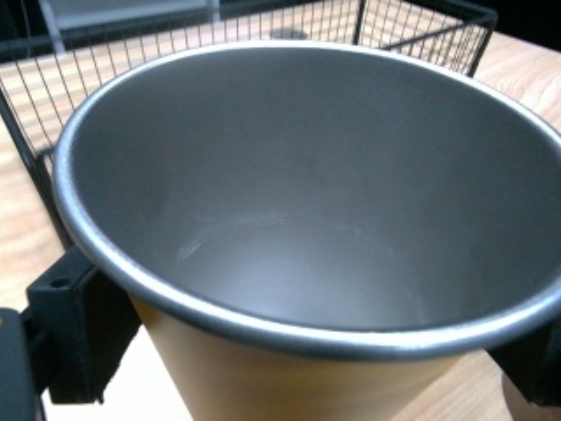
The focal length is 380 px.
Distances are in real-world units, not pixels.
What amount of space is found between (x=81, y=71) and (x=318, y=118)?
380 mm

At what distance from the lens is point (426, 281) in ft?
0.296

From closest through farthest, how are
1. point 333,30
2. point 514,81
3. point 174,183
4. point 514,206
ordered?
point 514,206 < point 174,183 < point 514,81 < point 333,30

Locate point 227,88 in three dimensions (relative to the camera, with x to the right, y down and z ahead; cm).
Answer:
(-1.2, -2.8, 8.5)

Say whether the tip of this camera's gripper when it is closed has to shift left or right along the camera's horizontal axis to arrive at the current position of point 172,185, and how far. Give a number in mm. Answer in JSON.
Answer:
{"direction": "left", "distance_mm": 28}

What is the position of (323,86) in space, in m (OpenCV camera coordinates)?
(0.010, -0.029, 0.090)

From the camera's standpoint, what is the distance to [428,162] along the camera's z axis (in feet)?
0.281

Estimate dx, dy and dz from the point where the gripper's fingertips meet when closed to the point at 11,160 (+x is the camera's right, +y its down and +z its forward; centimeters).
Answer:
(-20.4, -4.5, 15.8)

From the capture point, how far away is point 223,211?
10.7 centimetres

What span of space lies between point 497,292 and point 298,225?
0.205 ft

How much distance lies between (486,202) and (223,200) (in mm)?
62

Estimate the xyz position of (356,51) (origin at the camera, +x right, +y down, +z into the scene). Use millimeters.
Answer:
(17, -35, 84)

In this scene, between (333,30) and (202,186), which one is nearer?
(202,186)

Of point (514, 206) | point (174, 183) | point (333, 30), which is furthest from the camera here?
point (333, 30)

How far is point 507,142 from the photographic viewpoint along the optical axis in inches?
2.72

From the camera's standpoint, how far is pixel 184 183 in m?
0.091

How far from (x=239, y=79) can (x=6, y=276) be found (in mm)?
194

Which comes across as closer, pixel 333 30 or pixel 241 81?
pixel 241 81

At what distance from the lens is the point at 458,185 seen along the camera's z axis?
81mm

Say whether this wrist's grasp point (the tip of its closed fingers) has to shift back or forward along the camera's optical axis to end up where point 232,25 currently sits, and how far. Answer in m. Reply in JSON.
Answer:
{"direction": "forward", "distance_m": 0.387}

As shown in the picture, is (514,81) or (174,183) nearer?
(174,183)

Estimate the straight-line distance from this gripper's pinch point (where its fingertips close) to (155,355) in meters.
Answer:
0.107

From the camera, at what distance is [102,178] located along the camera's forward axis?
0.062 meters

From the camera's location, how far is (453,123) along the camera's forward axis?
0.258ft

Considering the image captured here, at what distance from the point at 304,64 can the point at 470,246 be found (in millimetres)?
53

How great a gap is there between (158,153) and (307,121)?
3.8 centimetres

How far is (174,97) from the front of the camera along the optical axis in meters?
0.078
